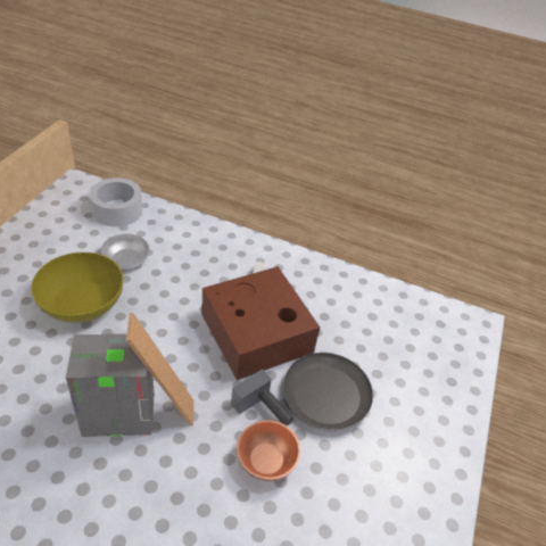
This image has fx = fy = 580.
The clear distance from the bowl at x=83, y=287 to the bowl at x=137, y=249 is 0.014 m.
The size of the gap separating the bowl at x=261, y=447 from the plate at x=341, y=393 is 0.036 m.
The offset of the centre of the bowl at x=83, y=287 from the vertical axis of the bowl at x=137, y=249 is 0.132 m.
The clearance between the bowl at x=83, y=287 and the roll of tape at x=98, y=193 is 0.133 m.
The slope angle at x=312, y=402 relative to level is 0 degrees.
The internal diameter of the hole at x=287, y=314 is 0.033 m.
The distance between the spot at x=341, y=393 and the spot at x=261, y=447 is 0.170 m.
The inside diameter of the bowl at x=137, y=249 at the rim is 0.086 m.
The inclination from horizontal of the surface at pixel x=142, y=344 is 70 degrees.
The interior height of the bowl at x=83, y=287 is 0.048 m.
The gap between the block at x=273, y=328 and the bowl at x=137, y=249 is 0.159 m.
